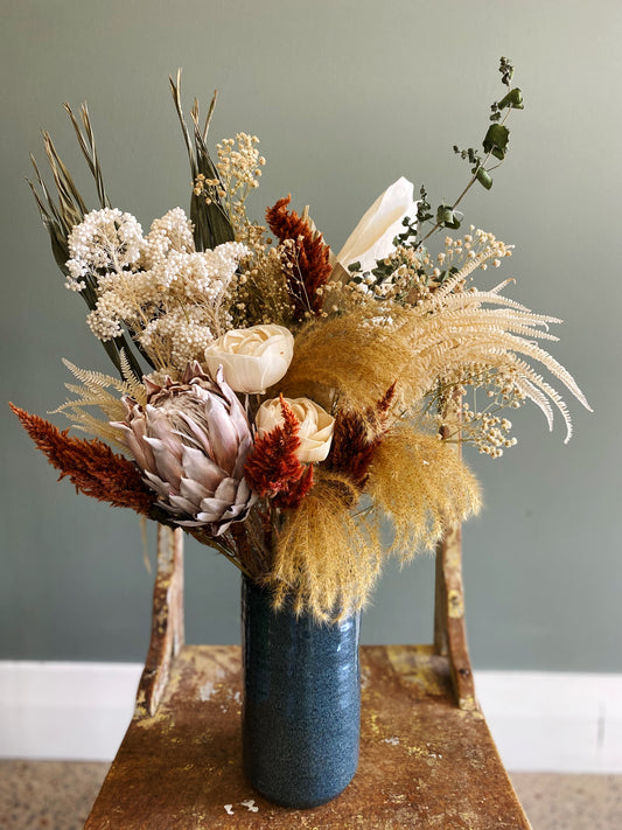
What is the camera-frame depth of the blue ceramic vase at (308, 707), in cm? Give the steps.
Edge pixels: (292, 610), (292, 808)
Real size across the view ≈ 19.7 cm
Apparent size = 808 - 610 = 198 px
Focal length ≈ 670 px
Depth = focal length · real size / apparent size = 670 · 19.7 / 198 = 66.7 cm
